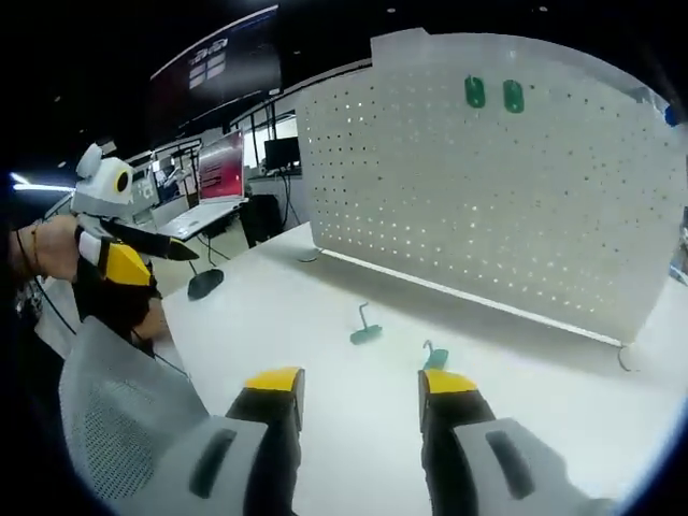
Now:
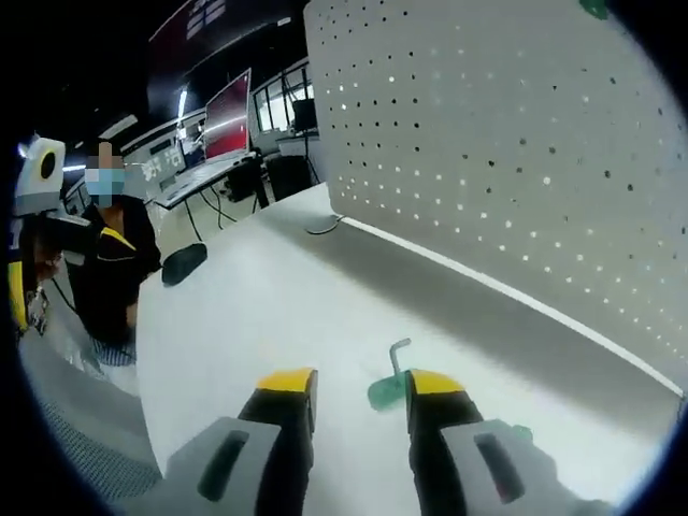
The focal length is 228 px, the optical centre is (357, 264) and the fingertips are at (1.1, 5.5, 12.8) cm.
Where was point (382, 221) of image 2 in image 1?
[353, 252]
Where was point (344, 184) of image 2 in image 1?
[323, 227]
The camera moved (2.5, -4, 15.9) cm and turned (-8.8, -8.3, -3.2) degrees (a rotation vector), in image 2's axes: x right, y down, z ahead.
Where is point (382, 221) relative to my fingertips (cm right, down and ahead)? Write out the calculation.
Match in image 1: (353, 252)
Lens distortion: small
Corrected for the turn = (353, 252) rotated by (8.8, 8.3, 3.2) degrees = (388, 217)
Shift in x = 388 - 382 = 6 px, too small to triangulate
Estimated depth: about 29.7 cm
Right of the camera = (x - centre x) * depth / focal length = (382 - 357) * 29.7 / 228 = 3.3 cm
Down from the camera = (y - centre y) * depth / focal length = (221 - 264) * 29.7 / 228 = -5.6 cm
Offset = (right, down, depth) - fingertips = (3.3, -5.6, 29.7) - (1.1, 5.5, 12.8) = (2.2, -11.1, 16.9) cm
Would the fingertips close on that exact spot? no
